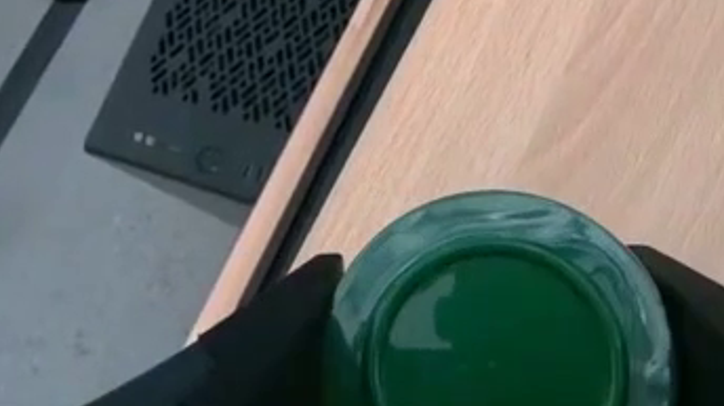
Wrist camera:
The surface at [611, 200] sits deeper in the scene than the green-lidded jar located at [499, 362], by 10.8 cm.
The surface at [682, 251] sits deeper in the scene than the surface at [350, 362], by 9.5 cm.
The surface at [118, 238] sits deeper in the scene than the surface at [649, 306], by 117.7 cm.
